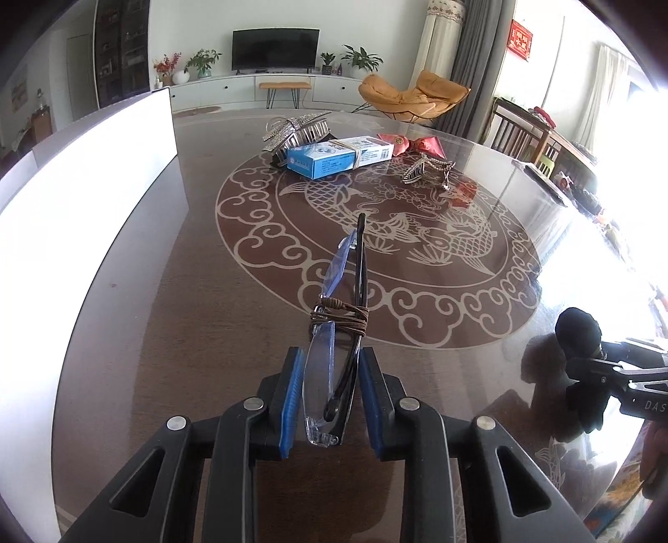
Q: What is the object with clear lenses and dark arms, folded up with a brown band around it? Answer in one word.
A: Glasses
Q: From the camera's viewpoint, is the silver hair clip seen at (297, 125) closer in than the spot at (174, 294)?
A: no
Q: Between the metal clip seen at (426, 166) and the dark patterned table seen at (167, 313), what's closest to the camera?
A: Pretty sure it's the dark patterned table.
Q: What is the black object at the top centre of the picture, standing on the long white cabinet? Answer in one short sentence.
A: It is a flat-screen television.
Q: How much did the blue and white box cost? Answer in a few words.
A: Can't tell from the photo.
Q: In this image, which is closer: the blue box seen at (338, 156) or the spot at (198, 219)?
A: That would be the spot at (198, 219).
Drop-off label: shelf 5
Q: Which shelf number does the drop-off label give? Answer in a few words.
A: Shelf 5
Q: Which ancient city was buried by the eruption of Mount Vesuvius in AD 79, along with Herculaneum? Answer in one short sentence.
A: The city was Pompeii.
